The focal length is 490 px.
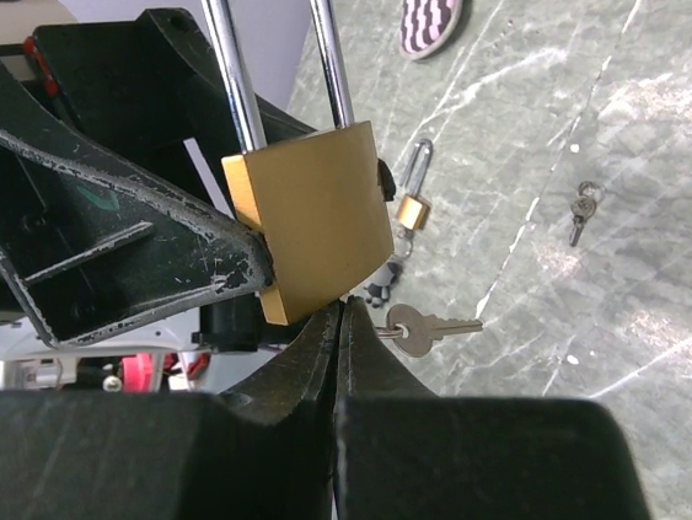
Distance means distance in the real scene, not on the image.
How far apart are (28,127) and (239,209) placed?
0.07 metres

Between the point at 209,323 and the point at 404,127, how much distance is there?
30.5cm

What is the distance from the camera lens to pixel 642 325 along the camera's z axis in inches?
10.98

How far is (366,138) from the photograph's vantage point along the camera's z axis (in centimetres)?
14.9

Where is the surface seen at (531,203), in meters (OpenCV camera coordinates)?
(0.137, -0.042, 0.352)

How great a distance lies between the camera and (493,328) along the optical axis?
0.38m

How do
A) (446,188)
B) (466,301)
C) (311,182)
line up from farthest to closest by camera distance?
(446,188), (466,301), (311,182)

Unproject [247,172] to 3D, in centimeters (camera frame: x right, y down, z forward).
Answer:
(-2.3, -2.1, 11.4)

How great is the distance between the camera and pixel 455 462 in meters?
0.03

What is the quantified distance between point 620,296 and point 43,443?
320mm

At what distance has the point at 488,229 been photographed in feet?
1.27

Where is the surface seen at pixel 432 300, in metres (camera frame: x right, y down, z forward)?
(0.079, 0.037, 0.441)

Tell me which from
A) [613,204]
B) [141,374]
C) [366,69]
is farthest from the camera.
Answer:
[141,374]

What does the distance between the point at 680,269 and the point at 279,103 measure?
647 millimetres

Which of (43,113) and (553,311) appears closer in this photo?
(43,113)

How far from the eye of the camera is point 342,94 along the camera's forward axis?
14.0 centimetres

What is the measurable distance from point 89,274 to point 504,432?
0.500ft

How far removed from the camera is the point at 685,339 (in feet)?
0.85

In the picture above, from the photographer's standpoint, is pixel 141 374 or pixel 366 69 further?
pixel 141 374

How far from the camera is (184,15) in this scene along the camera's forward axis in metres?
0.19

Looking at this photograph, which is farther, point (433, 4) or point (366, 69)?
point (366, 69)

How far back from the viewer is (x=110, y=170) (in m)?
0.13

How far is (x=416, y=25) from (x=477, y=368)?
320 millimetres
